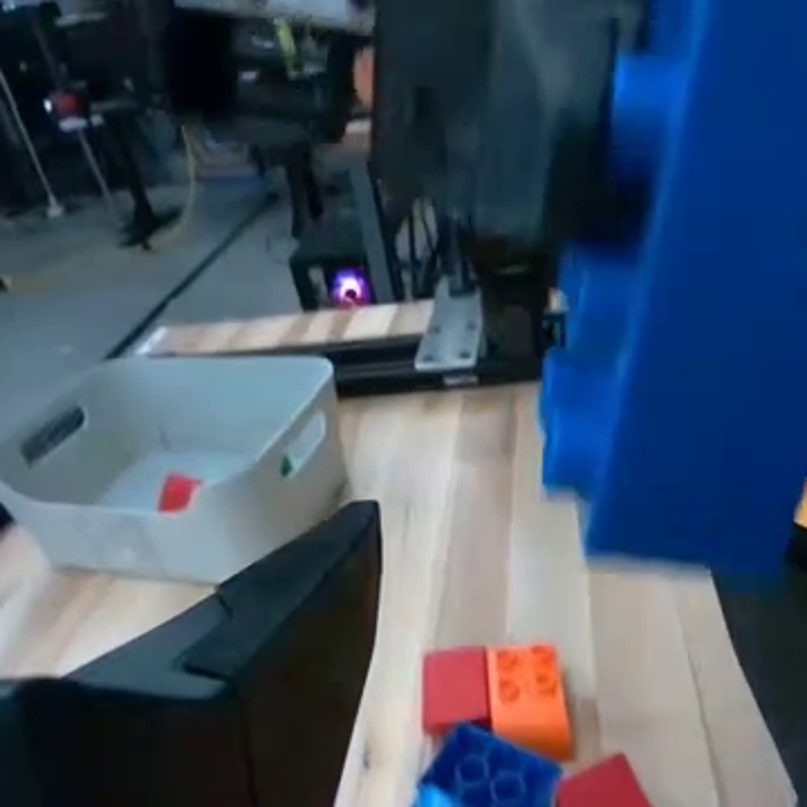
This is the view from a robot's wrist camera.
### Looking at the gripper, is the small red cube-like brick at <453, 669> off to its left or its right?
Easy: left.

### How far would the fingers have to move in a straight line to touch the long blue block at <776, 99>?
0.071 metres in a straight line.

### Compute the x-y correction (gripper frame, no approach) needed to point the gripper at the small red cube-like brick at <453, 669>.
The gripper should go 0.022 metres left and 0.166 metres down.

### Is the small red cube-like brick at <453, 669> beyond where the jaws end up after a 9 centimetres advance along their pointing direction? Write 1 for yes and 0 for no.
1

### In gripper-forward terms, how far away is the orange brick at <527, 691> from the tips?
Roughly 0.156 metres ahead of the tips.

